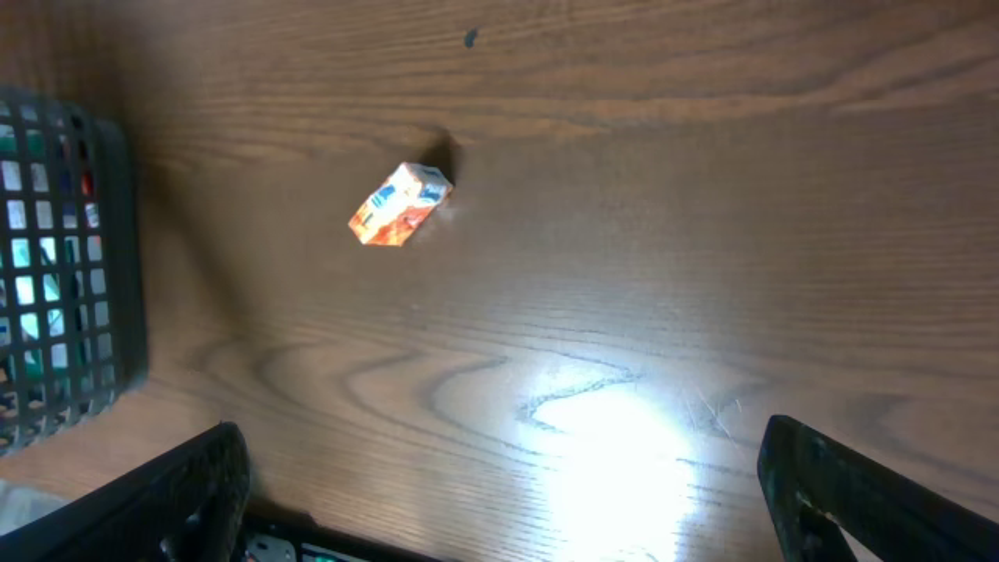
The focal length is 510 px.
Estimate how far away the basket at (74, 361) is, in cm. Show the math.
Actual size ~ 35.0 cm
Opposite edges: (73, 105), (73, 425)
Size in the image = 425 - 105 = 320 px
Depth = focal length * actual size / size in the image = 510 * 35.0 / 320 = 55.8 cm
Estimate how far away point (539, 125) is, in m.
0.394
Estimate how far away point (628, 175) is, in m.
0.372
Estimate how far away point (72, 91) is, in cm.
61.2
